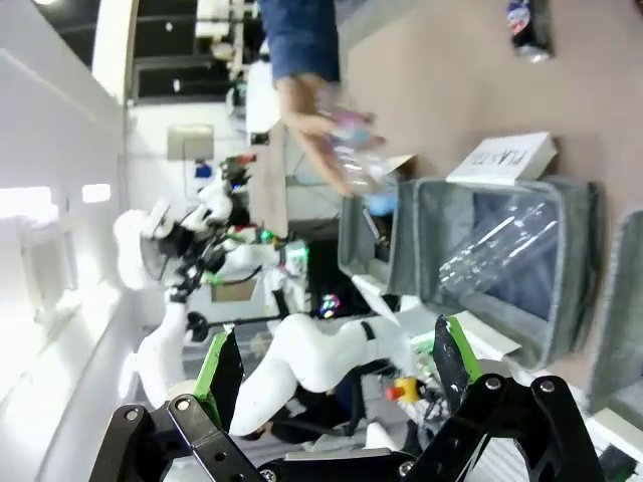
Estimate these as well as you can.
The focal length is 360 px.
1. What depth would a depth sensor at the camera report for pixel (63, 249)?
2.57 m
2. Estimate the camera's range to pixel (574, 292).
0.34 m
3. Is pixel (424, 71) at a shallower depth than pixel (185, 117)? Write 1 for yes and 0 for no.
1
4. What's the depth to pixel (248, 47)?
4.19 m
